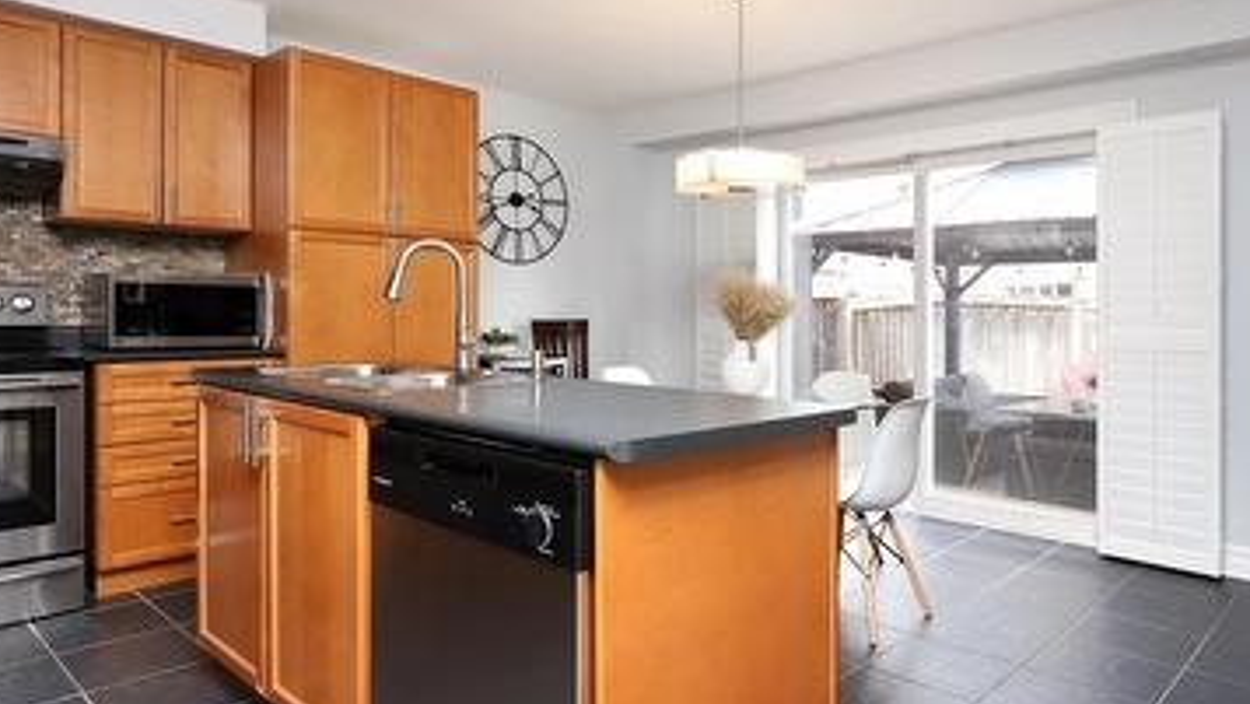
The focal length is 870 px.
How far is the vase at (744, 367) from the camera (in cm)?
368.8
